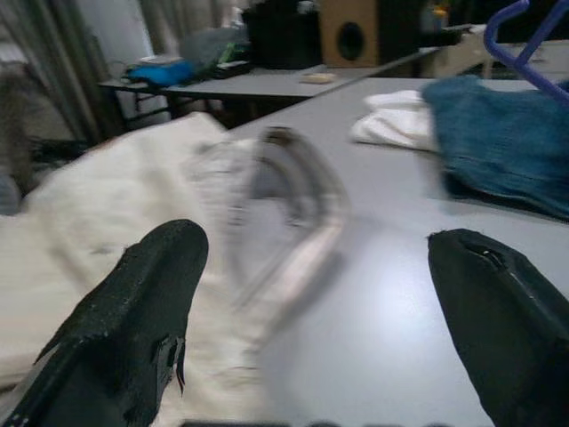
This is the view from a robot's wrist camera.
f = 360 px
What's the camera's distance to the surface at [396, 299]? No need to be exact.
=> 27 centimeters
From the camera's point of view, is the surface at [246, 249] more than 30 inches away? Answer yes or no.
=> no
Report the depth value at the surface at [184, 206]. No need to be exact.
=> 27 centimeters
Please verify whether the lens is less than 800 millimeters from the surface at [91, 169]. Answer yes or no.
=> yes
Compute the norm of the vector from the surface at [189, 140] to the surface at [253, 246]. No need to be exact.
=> 11 centimeters
